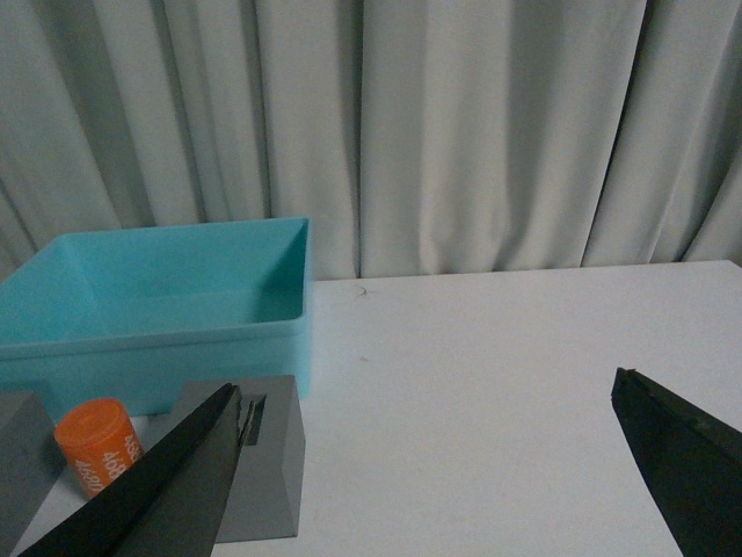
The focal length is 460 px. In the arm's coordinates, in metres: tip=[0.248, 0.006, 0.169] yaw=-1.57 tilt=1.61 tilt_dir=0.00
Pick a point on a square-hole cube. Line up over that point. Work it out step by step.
Square-hole cube: pixel (249, 465)
Going straight down, the gripper lands: below the picture
Gap right in the picture ≈ -0.093 m
Gap up in the picture ≈ 0.129 m
Picture right, in the arm's axes = (cos(yaw), sin(yaw)) = (cos(-1.57), sin(-1.57)) = (0.001, -1.000)
Picture up, in the arm's axes = (-sin(yaw), cos(yaw)) = (1.000, 0.001)
Move = gap right × picture right + gap up × picture up = -0.093 × (0.001, -1.000) + 0.129 × (1.000, 0.001) = (0.129, 0.093) m
Goal = tip + move = (0.248, 0.006) + (0.129, 0.093) = (0.377, 0.099) m
Length of the move = √(0.129² + 0.093²) = 0.159 m
Lined up before the move (within 0.02 m)? 0.159 ≥ 0.02, so no
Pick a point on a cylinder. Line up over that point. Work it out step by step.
Cylinder: pixel (99, 443)
Going straight down, the gripper lands: below the picture
Gap right in the picture ≈ -0.205 m
Gap up in the picture ≈ 0.152 m
Picture right, in the arm's axes = (cos(yaw), sin(yaw)) = (cos(-1.57), sin(-1.57)) = (0.001, -1.000)
Picture up, in the arm's axes = (-sin(yaw), cos(yaw)) = (1.000, 0.001)
Move = gap right × picture right + gap up × picture up = -0.205 × (0.001, -1.000) + 0.152 × (1.000, 0.001) = (0.152, 0.205) m
Goal = tip + move = (0.248, 0.006) + (0.152, 0.205) = (0.400, 0.211) m
Length of the move = √(0.152² + 0.205²) = 0.255 m
Lined up before the move (within 0.02 m)? 0.255 ≥ 0.02, so no
